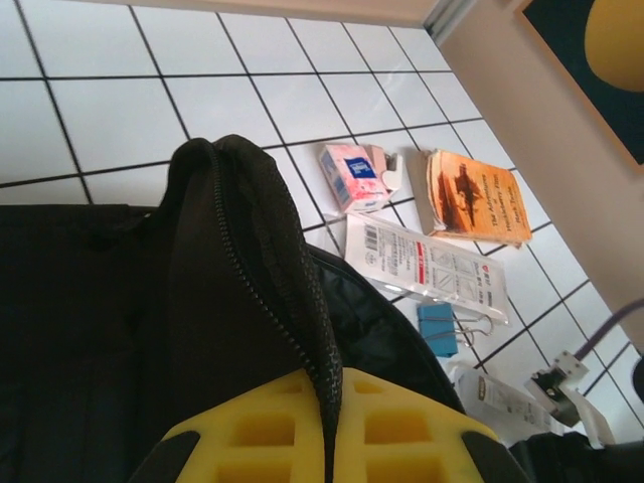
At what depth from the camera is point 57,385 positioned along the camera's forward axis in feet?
0.79

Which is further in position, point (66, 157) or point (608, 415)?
point (608, 415)

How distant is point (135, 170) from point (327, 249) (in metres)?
0.19

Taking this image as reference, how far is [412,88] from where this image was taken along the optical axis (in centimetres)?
59.8

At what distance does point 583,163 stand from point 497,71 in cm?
21.6

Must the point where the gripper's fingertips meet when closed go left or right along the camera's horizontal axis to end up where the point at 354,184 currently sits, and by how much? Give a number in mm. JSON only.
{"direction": "right", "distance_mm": 34}

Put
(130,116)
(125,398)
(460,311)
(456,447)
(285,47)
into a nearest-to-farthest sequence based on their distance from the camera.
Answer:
(456,447) < (125,398) < (130,116) < (460,311) < (285,47)

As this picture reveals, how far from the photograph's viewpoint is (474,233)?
1.601 feet

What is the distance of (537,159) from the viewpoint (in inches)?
26.76

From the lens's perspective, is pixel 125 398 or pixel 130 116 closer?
pixel 125 398

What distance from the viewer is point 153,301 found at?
281mm

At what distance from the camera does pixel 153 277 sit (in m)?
0.28

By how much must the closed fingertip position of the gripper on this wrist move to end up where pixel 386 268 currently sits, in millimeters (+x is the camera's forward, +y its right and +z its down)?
(318, 68, -9)

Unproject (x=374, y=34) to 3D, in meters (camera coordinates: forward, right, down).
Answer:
(0.616, 0.085, -0.326)

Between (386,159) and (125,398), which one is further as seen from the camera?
(386,159)

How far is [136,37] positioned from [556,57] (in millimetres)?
611

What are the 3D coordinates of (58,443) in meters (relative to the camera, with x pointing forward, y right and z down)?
(0.229, -0.152, 0.116)

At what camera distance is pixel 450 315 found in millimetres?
403

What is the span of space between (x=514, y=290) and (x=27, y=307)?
0.50 metres

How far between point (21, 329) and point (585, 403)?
17.06 inches

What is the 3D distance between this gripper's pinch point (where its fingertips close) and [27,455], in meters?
0.23

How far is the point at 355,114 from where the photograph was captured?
0.51 metres

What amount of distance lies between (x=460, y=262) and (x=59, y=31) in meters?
0.47

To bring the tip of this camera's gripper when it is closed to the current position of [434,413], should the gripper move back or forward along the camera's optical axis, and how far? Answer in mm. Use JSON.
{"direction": "back", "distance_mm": 24}

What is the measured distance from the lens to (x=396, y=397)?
0.247 ft

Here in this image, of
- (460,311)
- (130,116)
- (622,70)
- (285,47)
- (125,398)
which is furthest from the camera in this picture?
(622,70)

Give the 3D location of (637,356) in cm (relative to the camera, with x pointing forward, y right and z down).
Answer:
(56.3, 45.3, 16.1)
